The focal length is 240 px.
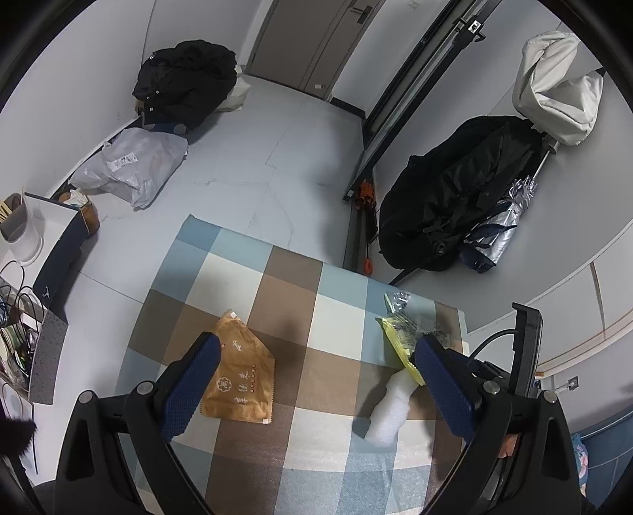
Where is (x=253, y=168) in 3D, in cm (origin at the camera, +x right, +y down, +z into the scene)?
(-27.8, -45.5, 100.8)

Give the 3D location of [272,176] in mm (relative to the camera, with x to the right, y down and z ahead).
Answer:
(-192, -419, 1026)

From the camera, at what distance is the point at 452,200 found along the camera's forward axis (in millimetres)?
403

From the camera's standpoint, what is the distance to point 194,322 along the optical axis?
0.204m

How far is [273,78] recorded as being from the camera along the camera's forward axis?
1.787 metres

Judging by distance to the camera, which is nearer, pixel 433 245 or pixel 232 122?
pixel 433 245

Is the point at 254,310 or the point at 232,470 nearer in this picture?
the point at 232,470

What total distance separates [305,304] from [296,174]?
975 millimetres

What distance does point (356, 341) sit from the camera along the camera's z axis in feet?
0.871

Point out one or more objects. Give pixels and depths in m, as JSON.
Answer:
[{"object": "brown packet", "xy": [241, 382], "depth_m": 0.189}, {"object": "white wad", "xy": [389, 412], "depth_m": 0.199}]

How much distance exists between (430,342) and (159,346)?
0.211 metres

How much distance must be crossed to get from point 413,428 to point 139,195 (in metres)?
0.905

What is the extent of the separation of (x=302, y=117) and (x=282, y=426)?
1805mm

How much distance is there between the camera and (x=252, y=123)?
3.989 feet

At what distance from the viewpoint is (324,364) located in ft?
0.779

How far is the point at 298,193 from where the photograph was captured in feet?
3.385

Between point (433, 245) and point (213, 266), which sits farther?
point (433, 245)

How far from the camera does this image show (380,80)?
1.680 m
